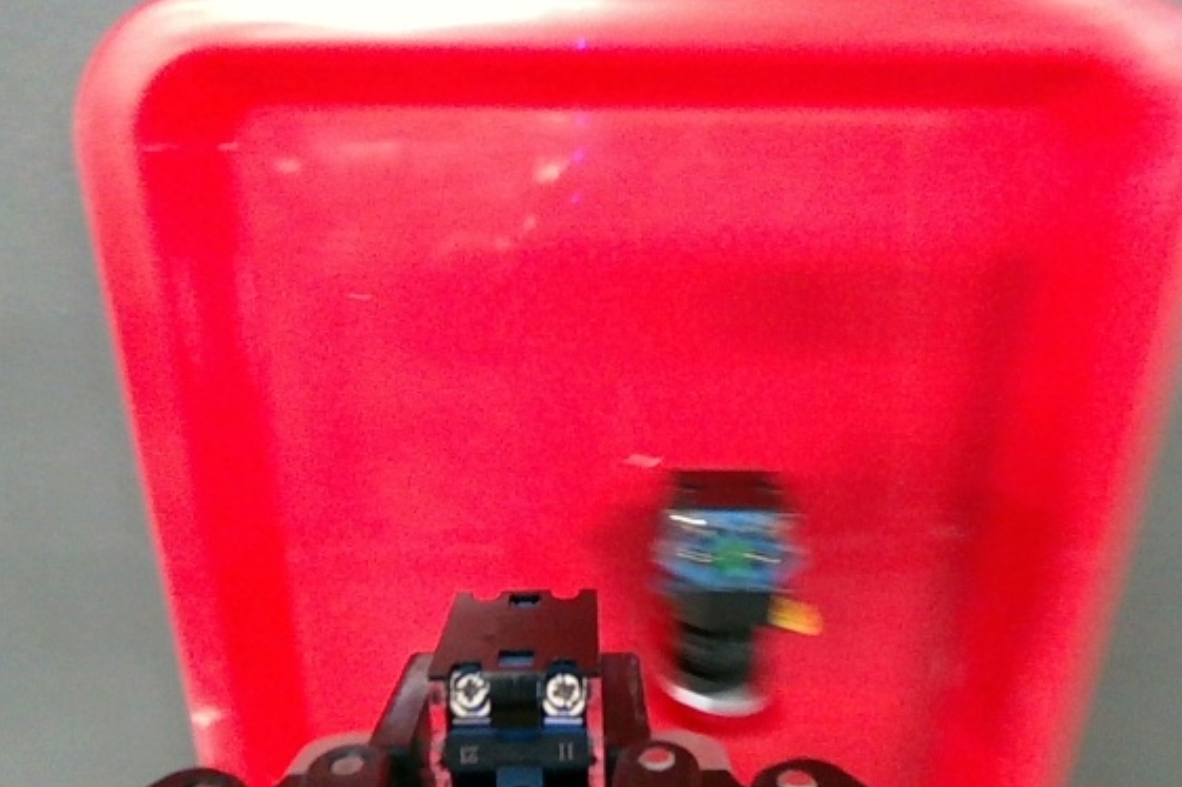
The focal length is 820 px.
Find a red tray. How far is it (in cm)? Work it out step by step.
Position in the image: (465, 261)
Opposite edges: (111, 313), (1148, 447)
Span in the image = sqrt((1148 - 111)^2 + (447 - 313)^2) = 1046 px
True span ≈ 27.1 cm
Depth = focal length * true span / span in the image = 820 * 27.1 / 1046 = 21.2 cm
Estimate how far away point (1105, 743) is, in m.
0.28
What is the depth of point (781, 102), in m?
0.20
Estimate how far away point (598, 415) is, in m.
0.24
